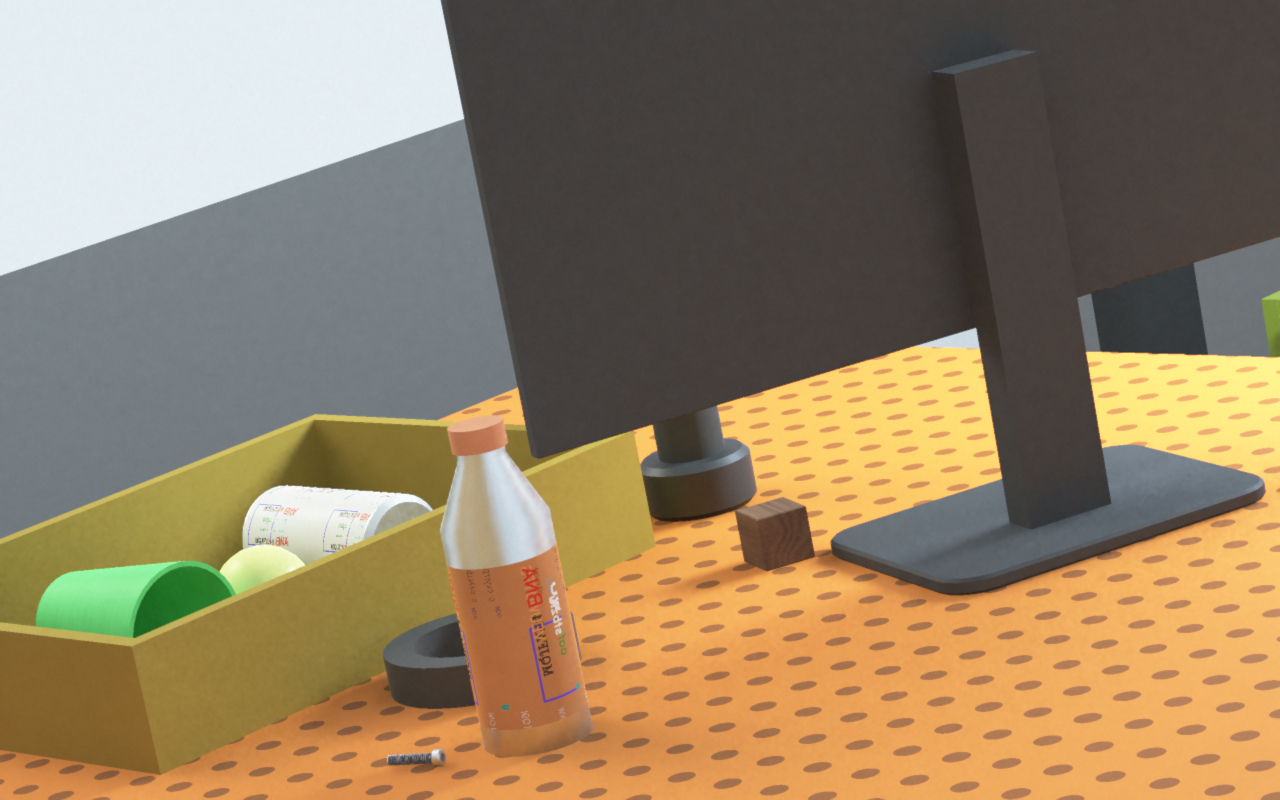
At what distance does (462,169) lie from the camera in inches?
305.74

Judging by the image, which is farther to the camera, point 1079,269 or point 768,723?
point 1079,269

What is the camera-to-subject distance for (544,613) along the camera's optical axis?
2.095 meters

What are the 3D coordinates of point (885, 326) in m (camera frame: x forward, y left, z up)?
(2.280, -0.140, 0.042)

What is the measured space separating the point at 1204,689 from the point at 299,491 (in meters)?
0.692

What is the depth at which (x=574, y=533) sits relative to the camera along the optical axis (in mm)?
2414

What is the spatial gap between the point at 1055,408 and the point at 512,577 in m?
0.387

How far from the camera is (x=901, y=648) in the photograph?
7.111 ft

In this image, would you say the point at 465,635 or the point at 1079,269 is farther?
the point at 1079,269

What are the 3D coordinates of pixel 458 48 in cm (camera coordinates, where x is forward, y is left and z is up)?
(214.4, 9.7, 18.9)

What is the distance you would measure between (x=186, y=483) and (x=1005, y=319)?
586mm

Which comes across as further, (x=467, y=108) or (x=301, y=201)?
(x=301, y=201)

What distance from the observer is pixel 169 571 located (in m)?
2.327

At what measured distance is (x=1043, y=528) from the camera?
2.306 m

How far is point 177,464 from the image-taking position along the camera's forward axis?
573.1 centimetres

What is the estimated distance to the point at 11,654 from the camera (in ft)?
7.427

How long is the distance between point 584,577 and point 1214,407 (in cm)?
42.8
